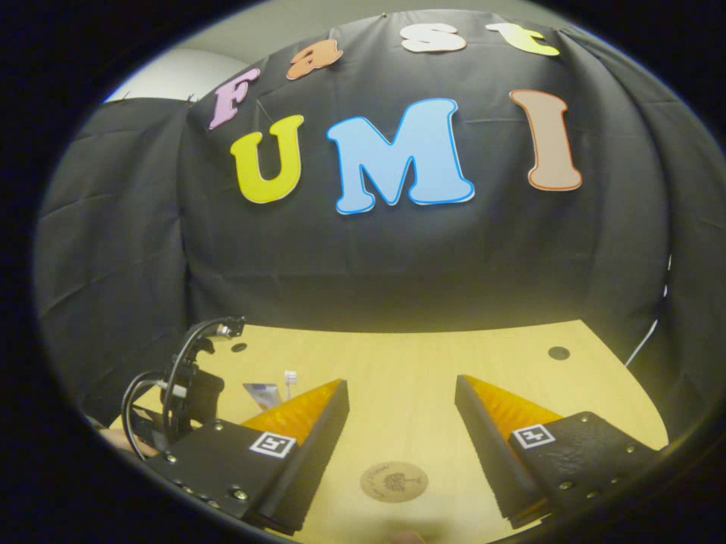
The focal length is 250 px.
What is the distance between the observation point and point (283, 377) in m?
0.571

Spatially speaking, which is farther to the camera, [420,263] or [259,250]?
[259,250]

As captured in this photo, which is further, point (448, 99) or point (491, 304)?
point (491, 304)

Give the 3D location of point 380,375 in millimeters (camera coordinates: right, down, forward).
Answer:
(34, 277, 531)

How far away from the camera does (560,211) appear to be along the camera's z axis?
16.45 inches

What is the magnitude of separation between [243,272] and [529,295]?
0.957 m

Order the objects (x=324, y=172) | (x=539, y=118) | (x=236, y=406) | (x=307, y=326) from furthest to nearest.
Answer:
(x=307, y=326)
(x=324, y=172)
(x=236, y=406)
(x=539, y=118)

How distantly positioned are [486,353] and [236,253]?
90.3cm

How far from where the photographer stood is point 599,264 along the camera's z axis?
0.405m

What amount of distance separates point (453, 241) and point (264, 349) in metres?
0.693

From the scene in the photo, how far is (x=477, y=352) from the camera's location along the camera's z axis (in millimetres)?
523

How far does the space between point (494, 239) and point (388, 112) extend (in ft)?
1.473

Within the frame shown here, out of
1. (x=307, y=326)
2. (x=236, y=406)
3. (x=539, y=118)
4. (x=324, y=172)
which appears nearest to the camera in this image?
(x=539, y=118)

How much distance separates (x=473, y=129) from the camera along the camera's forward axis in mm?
427

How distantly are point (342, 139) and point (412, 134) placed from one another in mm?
188

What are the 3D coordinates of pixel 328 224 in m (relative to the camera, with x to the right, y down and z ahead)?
(-0.098, -0.151, 0.670)

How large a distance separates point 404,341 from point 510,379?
0.323 metres

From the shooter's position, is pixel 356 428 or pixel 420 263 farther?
pixel 420 263

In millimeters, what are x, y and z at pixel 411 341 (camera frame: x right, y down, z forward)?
(133, 222, 650)

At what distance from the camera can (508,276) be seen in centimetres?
53.2

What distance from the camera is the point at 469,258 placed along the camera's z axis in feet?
1.815

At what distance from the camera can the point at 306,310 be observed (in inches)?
32.19

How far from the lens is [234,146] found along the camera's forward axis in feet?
2.289
